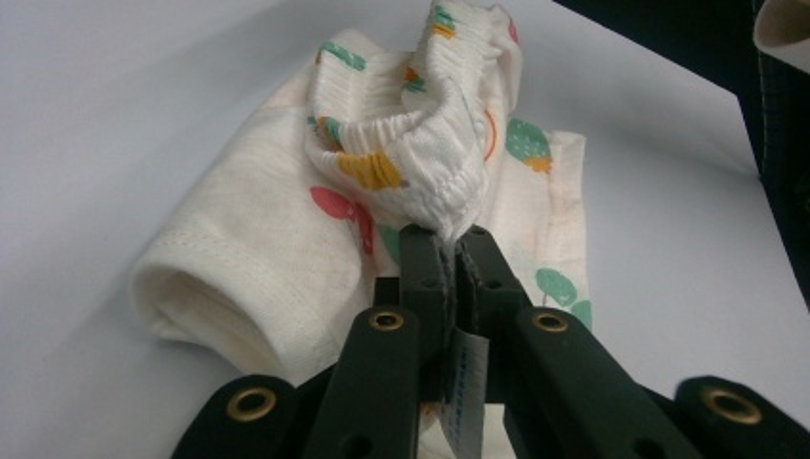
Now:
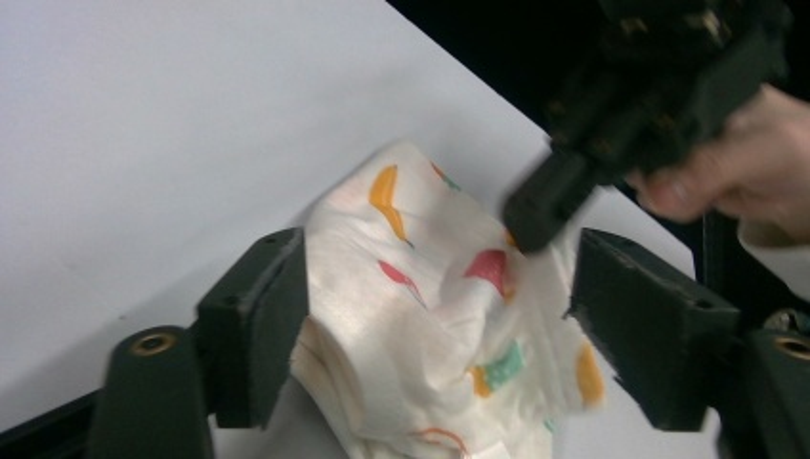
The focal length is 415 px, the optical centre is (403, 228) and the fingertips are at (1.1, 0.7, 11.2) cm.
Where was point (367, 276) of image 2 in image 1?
[291, 212]
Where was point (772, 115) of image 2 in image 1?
out of view
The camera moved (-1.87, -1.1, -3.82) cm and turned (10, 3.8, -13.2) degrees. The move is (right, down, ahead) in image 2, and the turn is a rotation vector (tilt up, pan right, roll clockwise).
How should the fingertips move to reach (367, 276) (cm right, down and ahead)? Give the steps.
Match in image 1: (291, 212)
Lens distortion: small
Corrected for the turn = (291, 212) rotated by (-10, -3.8, 13.2) degrees = (259, 255)
Disparity in x = 259 - 367 = -108 px
Pixels from centre = 259 - 403 = -144 px
Depth = (focal length · move right - pixels from centre · move ahead) / disparity = (415 · (-1.87) - (-144) · (-3.82)) / (-108) = (-776.05 - 550.08) / (-108) = -1326.13 / (-108) = 12.3 cm
Right of the camera = (x - centre x) · depth / focal length = (367 - 403) · 12.3 / 415 = -1.1 cm
Down from the camera = (y - centre y) · depth / focal length = (276 - 228) · 12.3 / 415 = 1.4 cm
Offset = (right, down, depth) - fingertips = (-1.1, 1.4, 12.3) - (1.1, 0.7, 11.2) = (-2.2, 0.7, 1.1) cm
Would closing now pinch that exact spot? maybe
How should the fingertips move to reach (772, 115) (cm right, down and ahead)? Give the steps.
Match in image 1: out of view, so can't triangulate
Depth ≈ 17.6 cm
Right of the camera ≈ 15.9 cm
Down from the camera ≈ -4.8 cm
Offset = (right, down, depth) - fingertips = (15.9, -4.8, 17.6) - (1.1, 0.7, 11.2) = (14.8, -5.5, 6.4) cm
Would closing now pinch that exact spot? no
